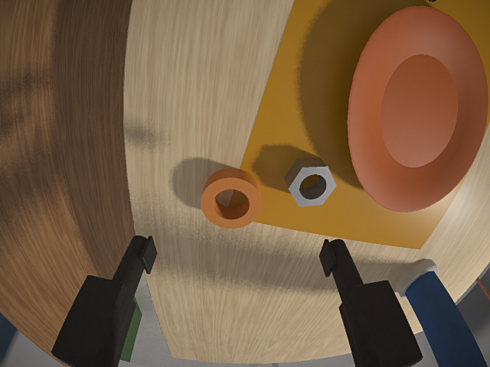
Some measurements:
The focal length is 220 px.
<question>The gripper tips — how far from the nut @ (316,189)?</question>
<answer>103 millimetres</answer>
<question>The gripper tips — how far from the plate @ (416,109)?</question>
<answer>210 millimetres</answer>
<question>The gripper tips — how far from the roll of tape @ (228,213)?</question>
<answer>77 millimetres</answer>
<question>The gripper tips — how far from the spot at (466,73)?</question>
<answer>292 millimetres</answer>
<question>The gripper tips — how far from the spot at (224,22)?</question>
<answer>164 millimetres</answer>
<question>The gripper tips — how far from the spot at (206,272)?</question>
<answer>157 millimetres</answer>
